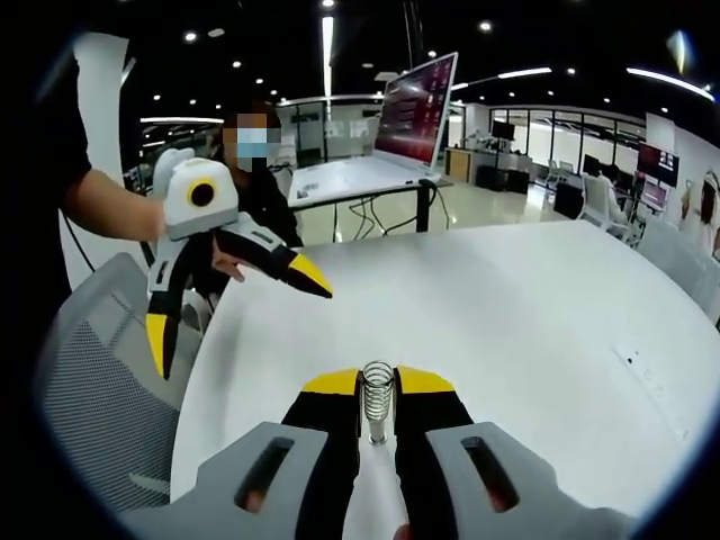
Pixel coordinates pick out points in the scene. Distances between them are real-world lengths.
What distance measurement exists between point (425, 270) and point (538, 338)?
0.223 meters

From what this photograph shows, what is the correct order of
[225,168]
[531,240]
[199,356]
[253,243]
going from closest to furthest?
[225,168], [253,243], [199,356], [531,240]

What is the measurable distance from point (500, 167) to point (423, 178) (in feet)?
16.781

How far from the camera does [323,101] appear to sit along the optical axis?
465.6 cm

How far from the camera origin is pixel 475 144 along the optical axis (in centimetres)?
454.5

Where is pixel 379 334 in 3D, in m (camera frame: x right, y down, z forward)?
(0.012, 0.086, 0.287)

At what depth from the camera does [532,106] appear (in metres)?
3.858

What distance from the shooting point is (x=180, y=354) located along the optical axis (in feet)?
0.748

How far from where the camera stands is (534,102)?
3750 mm

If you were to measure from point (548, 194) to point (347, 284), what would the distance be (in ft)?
18.484

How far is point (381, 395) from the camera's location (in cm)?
11.4

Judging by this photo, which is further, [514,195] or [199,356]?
[514,195]

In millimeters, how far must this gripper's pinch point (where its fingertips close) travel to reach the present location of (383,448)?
104

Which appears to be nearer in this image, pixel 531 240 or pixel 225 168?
pixel 225 168

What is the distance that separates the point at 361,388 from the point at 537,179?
20.859 ft

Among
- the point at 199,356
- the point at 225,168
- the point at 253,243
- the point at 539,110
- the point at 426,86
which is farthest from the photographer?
the point at 539,110

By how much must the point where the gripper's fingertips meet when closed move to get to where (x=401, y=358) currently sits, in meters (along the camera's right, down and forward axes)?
(0.031, 0.043, 0.129)

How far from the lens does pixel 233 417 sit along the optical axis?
17.8 centimetres

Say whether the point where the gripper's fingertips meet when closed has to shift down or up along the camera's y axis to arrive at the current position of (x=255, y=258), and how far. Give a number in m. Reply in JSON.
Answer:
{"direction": "up", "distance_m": 0.069}

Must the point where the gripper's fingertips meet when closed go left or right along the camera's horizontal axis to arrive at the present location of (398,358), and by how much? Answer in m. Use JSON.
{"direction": "right", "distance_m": 0.028}

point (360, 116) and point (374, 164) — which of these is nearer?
point (374, 164)

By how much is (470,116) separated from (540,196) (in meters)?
2.698

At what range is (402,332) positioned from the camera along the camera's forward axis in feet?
0.947

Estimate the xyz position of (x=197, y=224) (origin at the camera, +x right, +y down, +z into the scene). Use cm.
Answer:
(-15.7, -3.7, 17.4)

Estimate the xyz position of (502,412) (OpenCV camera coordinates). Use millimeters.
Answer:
(130, 145, 176)

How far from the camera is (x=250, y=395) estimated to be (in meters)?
0.206

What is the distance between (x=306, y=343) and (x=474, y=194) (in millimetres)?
4575
